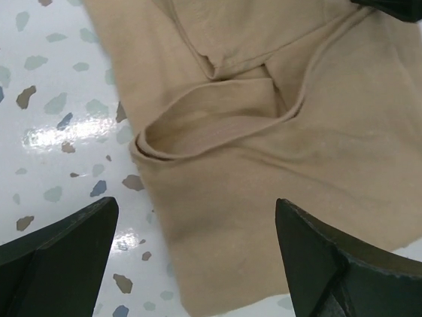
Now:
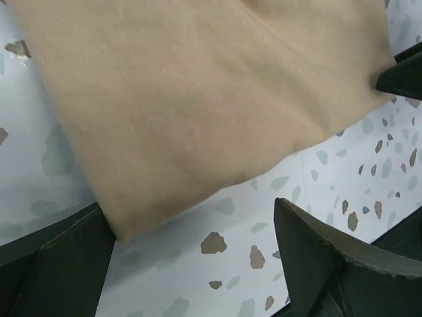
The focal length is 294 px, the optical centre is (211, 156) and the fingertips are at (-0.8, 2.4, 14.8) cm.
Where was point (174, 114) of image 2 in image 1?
[234, 248]
